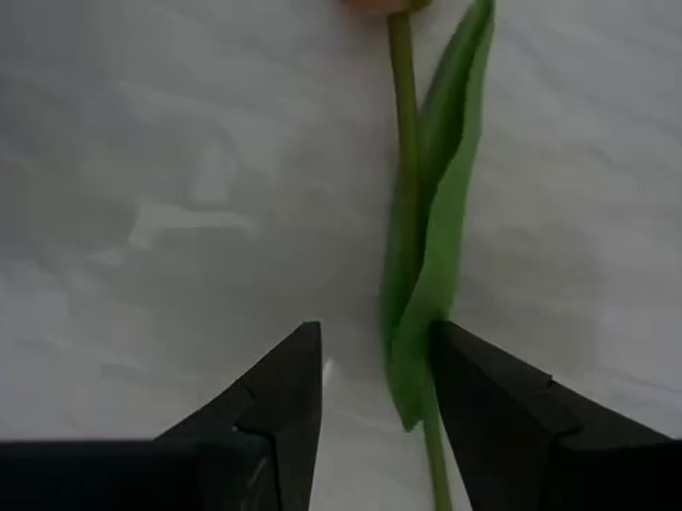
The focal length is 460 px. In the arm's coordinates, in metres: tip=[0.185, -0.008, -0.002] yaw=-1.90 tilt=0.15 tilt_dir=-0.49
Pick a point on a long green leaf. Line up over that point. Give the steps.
Long green leaf: pixel (438, 256)
Where the gripper would land: (375, 327)
Offset right in the image ≈ 0.014 m
Offset up in the image ≈ 0.020 m
Image right, in the arm's axes = (cos(yaw), sin(yaw)) = (cos(-1.90), sin(-1.90)) = (-0.323, -0.946)
Image up, in the arm's axes = (-sin(yaw), cos(yaw)) = (0.946, -0.323)
Move = offset right × image right + offset up × image up = 0.014 × (-0.323, -0.946) + 0.020 × (0.946, -0.323) = (0.014, -0.020) m
New position = tip + move = (0.185, -0.008) + (0.014, -0.020) = (0.199, -0.028) m
Distance to move = √(0.014² + (-0.020)²) = 0.024 m
Lined up already (within 0.02 m)? 0.024 ≥ 0.02, so no
